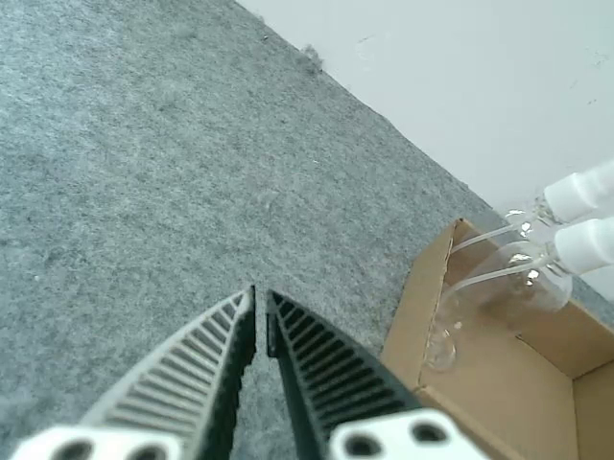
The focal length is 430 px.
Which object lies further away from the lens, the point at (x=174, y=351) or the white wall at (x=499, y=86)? The white wall at (x=499, y=86) is the farther one.
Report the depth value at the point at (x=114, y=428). The depth is 0.083 m.
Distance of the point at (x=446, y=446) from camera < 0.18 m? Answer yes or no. Yes.
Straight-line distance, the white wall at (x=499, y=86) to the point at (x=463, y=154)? Around 0.085 m, point to point.
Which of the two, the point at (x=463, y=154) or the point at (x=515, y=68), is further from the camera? My answer is the point at (x=463, y=154).
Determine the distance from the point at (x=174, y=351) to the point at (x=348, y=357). That's roughly 0.042 m.
